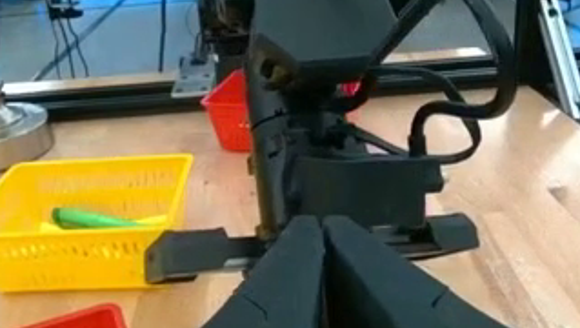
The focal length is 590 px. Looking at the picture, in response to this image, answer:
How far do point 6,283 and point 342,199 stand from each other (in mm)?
279

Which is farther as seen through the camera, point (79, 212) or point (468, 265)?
point (79, 212)

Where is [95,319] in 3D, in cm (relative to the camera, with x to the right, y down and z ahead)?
(-10.5, 8.3, 31.5)

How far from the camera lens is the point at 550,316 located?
0.379 m

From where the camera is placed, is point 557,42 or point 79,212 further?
point 557,42

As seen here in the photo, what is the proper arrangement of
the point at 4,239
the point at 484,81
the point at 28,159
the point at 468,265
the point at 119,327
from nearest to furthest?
1. the point at 119,327
2. the point at 4,239
3. the point at 468,265
4. the point at 28,159
5. the point at 484,81

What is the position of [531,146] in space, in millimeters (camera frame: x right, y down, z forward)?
(237, -18, 591)

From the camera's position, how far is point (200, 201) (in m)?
0.533

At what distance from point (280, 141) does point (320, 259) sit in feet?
0.734

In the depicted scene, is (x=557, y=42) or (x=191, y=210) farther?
(x=557, y=42)

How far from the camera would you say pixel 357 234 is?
0.097m

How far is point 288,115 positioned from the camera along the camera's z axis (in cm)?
30.7

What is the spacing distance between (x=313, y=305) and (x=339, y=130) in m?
0.246

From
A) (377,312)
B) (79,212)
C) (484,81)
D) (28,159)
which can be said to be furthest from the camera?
(484,81)

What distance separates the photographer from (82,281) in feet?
1.366

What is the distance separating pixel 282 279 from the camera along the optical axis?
0.079m

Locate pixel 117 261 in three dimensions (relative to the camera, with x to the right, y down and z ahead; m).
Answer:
(-0.121, 0.068, 0.409)

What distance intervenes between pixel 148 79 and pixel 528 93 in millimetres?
492

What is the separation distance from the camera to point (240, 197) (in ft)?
1.747

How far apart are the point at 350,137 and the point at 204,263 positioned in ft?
0.338

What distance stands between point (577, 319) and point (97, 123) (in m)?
0.562

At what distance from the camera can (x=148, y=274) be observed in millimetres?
283

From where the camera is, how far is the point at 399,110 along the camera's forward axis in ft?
2.291
